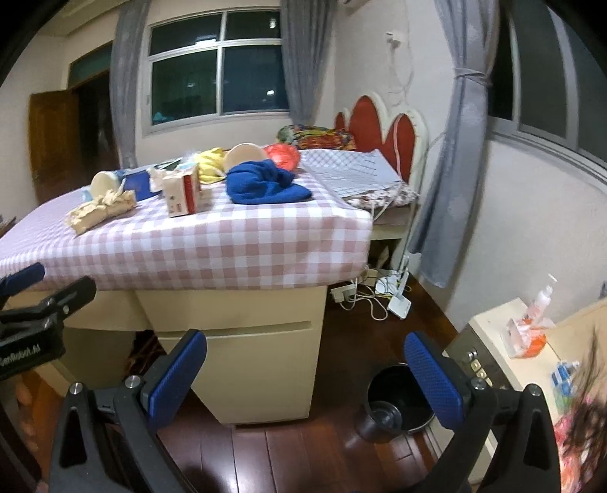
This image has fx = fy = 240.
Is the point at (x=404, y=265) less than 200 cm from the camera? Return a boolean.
True

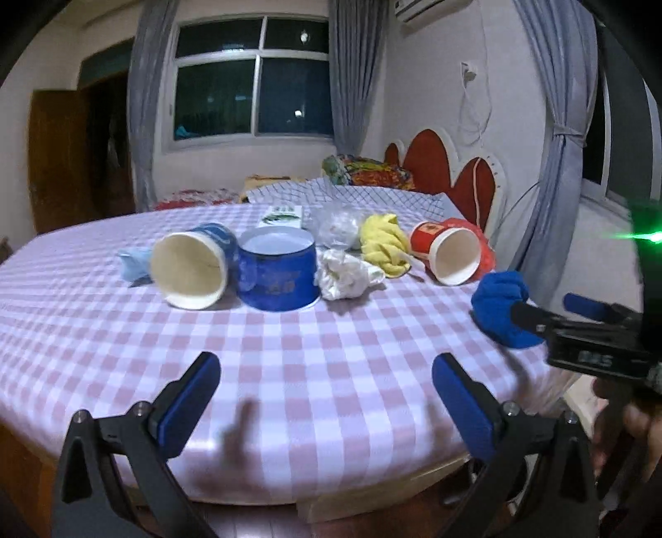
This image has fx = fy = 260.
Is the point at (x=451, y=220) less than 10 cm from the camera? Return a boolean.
False

